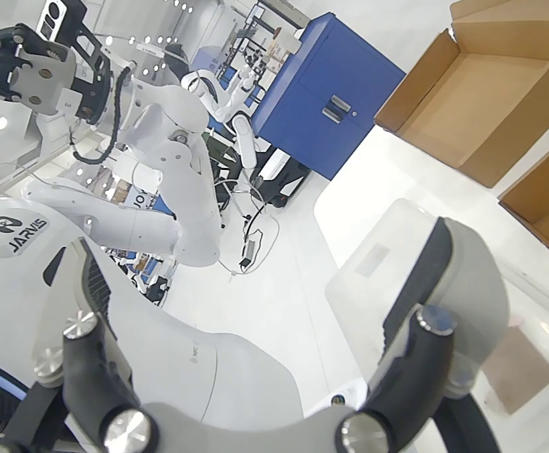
### Point (x=470, y=67) — depth, in inches? Digits only.
25.0

### Checking: how far is point (x=116, y=79) from my camera right now, in inches? Digits only.
13.5

### I'd like the distance from the camera to point (x=531, y=243). Report lengths in inches. Digits only.
16.0

